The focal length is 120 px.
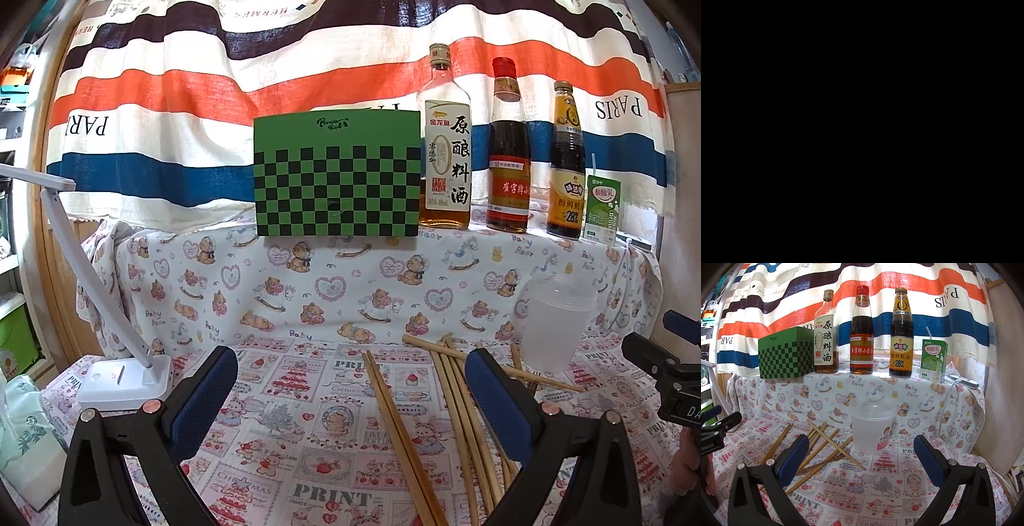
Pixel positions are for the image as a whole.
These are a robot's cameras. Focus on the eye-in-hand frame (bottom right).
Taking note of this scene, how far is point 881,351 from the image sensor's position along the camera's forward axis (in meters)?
0.32

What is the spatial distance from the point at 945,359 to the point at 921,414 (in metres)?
0.16

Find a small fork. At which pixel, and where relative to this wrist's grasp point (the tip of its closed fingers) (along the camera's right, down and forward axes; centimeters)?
(830, 460), offset (-6.3, 8.2, 8.6)

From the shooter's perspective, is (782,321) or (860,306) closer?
(860,306)

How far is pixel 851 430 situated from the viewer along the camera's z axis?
325mm

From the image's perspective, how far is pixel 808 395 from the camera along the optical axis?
0.32m

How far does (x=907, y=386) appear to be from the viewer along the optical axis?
0.880ft

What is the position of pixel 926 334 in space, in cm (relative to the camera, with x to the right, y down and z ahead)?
(18.1, -18.2, 27.6)

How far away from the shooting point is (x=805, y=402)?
0.33 m

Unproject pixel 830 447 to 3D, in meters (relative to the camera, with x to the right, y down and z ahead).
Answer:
(-0.070, 0.107, 0.255)

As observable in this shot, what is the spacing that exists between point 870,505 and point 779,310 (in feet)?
1.84

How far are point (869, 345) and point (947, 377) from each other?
235 millimetres

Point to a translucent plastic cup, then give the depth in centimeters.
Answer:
(872, 426), 21.1 centimeters

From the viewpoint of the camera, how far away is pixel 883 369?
0.36 m

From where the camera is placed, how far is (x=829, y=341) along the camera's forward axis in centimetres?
28.7

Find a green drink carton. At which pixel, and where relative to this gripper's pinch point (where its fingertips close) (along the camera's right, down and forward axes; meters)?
(932, 360), offset (0.178, -0.135, 0.134)

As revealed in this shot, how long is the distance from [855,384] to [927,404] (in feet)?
0.60

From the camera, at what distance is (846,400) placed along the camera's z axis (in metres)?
0.30

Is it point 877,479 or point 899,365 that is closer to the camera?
point 877,479

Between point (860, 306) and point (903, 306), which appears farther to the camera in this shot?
point (860, 306)
